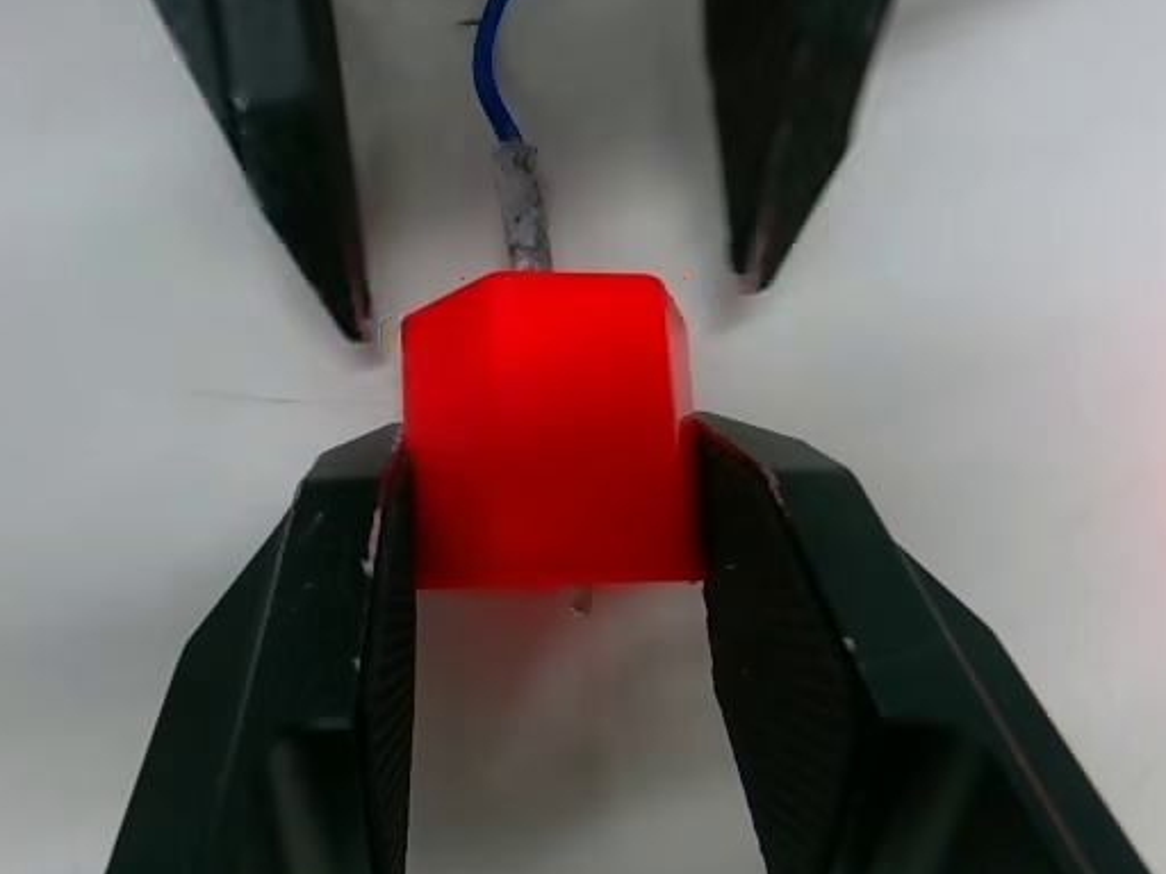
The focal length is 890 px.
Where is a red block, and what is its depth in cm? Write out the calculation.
Pixel: (547, 378)
Edge pixels: (543, 273), (556, 587)
Span in the image = sqrt((556 - 543)^2 + (587 - 273)^2) = 314 px
Physical span: about 3.0 cm
Depth = focal length * physical span / span in the image = 890 * 3.0 / 314 = 8.5 cm
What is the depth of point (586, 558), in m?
0.08
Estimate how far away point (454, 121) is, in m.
0.12
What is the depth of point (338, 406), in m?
0.11
